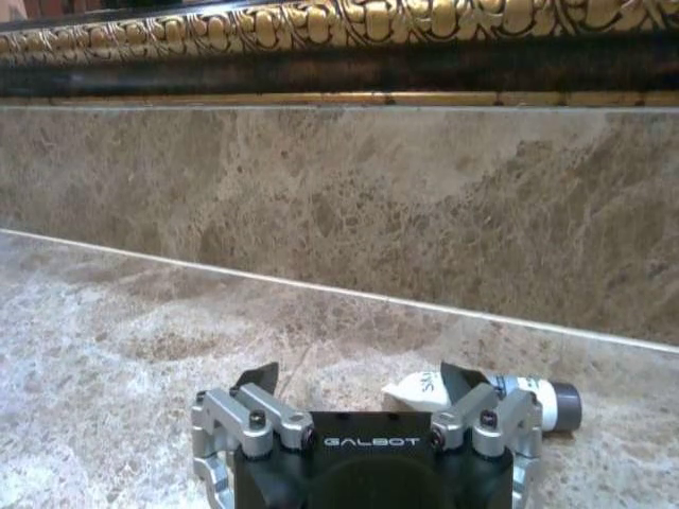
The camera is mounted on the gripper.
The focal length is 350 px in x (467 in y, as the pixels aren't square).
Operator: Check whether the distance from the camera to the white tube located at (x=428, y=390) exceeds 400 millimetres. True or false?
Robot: false
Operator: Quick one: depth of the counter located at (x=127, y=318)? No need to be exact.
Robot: 317 millimetres
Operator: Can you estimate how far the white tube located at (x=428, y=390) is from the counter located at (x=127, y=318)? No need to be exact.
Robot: 271 millimetres
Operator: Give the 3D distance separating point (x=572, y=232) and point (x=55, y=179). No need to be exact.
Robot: 508 millimetres
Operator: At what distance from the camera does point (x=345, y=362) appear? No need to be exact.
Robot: 259 millimetres
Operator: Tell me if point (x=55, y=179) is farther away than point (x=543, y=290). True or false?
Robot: true
